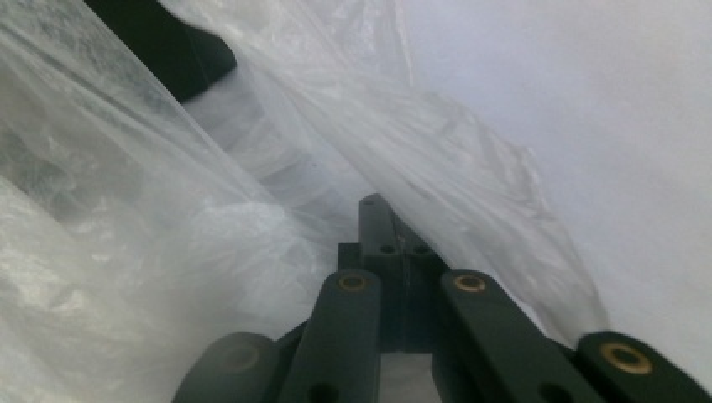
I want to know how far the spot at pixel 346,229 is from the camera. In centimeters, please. ~12.5 centimeters
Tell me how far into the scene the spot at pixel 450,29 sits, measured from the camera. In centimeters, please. ~15.5 centimeters
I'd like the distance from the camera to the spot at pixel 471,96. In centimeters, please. ~14.5 centimeters
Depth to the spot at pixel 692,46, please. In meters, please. ~0.168 meters
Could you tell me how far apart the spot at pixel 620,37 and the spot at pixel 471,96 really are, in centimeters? ~8.4 centimeters
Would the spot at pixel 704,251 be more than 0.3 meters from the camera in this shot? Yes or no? No
